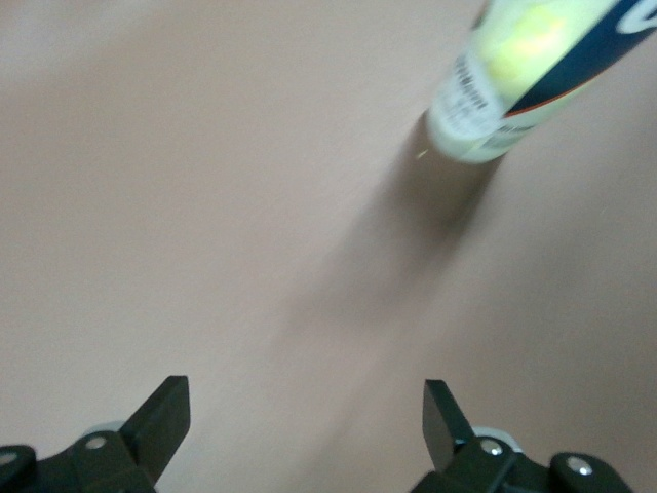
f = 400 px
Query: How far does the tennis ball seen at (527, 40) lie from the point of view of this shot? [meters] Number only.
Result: 0.191
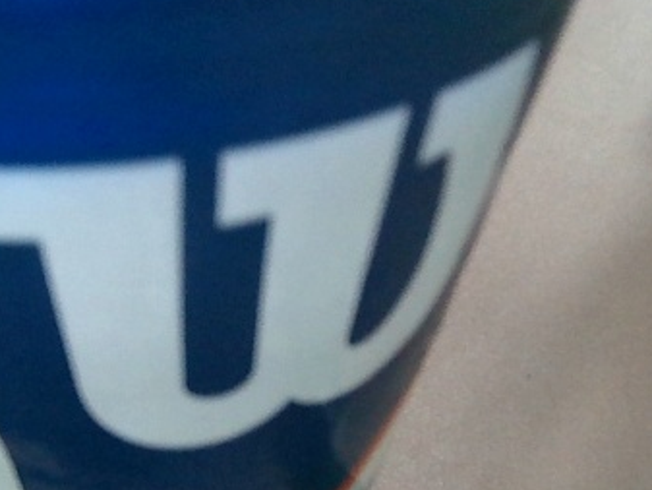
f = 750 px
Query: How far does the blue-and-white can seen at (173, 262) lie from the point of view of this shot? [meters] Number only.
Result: 0.059
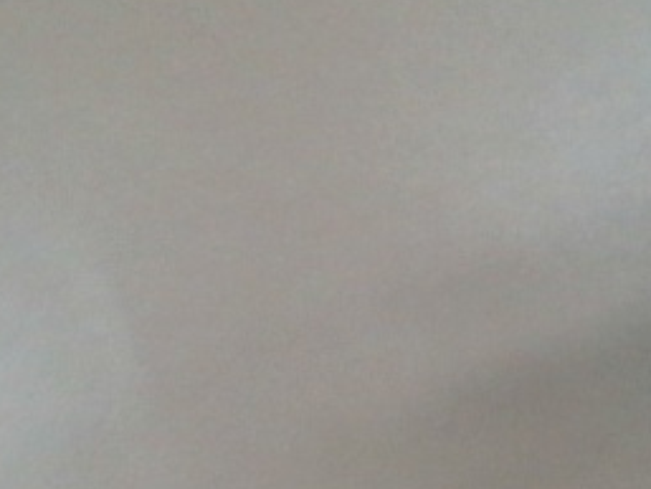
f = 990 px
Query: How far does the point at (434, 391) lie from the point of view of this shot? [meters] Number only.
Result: 0.574
